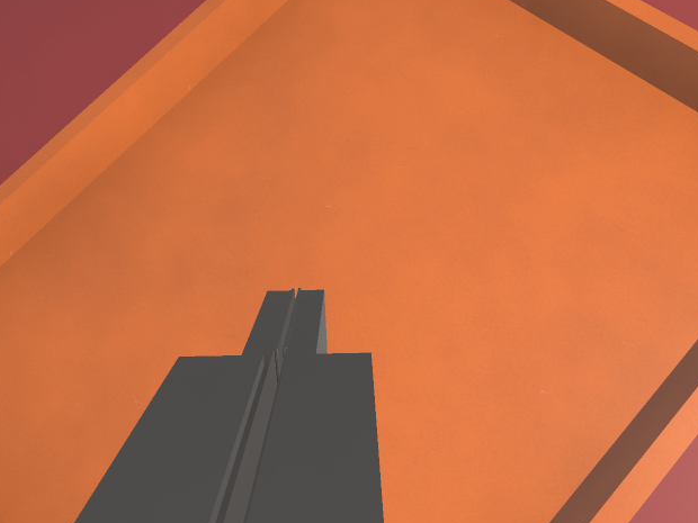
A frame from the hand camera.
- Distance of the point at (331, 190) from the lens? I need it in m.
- 0.165 m
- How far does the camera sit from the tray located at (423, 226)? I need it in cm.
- 15.7 cm
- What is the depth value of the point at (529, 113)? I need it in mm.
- 163 mm
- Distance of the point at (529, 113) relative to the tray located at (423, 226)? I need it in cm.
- 5.5 cm
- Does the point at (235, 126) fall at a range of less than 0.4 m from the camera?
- yes
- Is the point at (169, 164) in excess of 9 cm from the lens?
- yes
